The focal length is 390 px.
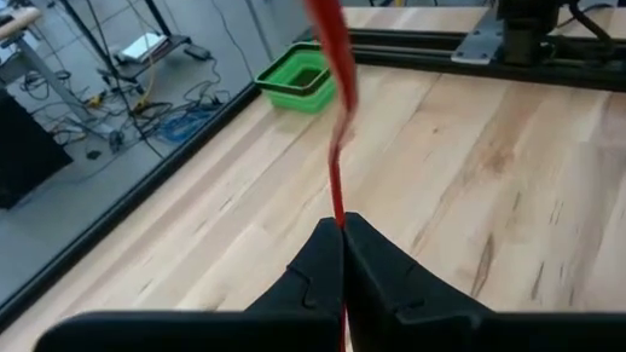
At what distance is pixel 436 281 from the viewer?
0.231 feet

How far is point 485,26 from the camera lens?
1.840 ft

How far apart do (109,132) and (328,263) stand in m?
2.637

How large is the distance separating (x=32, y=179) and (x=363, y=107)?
238.1 centimetres

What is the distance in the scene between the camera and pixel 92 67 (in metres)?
3.221

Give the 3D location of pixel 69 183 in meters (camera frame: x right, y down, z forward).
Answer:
(-1.378, 0.041, 2.159)

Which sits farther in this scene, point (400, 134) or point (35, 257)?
point (35, 257)

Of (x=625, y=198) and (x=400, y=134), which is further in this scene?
(x=400, y=134)

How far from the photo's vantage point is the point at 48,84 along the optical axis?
2.342 metres

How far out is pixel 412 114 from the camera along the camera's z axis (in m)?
0.518

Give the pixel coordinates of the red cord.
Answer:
(342, 84)

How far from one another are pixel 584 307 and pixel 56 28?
14.461 ft

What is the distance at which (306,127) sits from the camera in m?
0.564

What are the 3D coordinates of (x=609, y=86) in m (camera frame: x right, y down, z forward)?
(0.330, -0.100, 0.440)

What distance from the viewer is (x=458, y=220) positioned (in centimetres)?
38.5

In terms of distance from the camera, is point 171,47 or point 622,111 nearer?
point 622,111

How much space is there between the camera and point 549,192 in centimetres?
37.8

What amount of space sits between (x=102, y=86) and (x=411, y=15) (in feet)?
9.627
